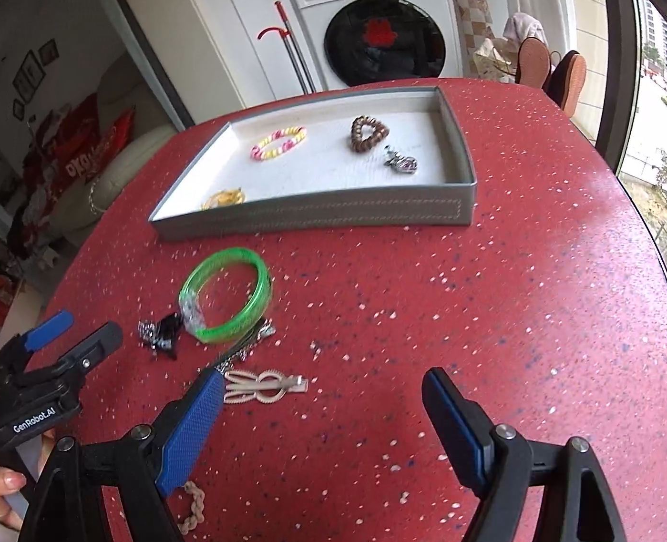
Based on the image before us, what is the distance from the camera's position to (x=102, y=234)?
1.238ft

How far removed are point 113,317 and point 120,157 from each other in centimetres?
103.8

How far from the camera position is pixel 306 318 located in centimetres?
18.0

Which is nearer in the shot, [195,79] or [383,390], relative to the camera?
[383,390]

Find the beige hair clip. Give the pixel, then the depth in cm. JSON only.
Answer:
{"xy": [263, 386], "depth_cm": 15.5}

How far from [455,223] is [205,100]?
1.19 m

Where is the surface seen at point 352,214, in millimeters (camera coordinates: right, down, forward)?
(14, -40, 206)

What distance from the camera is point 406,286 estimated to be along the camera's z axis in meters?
0.18

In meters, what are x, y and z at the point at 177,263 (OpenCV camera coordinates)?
(-0.149, -0.010, 0.253)

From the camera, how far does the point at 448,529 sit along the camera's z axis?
88 millimetres

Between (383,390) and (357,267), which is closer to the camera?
(383,390)

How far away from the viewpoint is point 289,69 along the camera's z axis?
110.6cm

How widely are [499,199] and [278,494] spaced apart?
0.25 m

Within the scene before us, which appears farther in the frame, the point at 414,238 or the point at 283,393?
the point at 414,238

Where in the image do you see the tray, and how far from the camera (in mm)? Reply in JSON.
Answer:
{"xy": [311, 210], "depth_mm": 208}

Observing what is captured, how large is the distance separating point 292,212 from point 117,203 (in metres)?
0.45

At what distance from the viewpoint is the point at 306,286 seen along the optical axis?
0.641 ft

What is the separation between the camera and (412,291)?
0.568 feet

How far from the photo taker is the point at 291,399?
15.0 centimetres
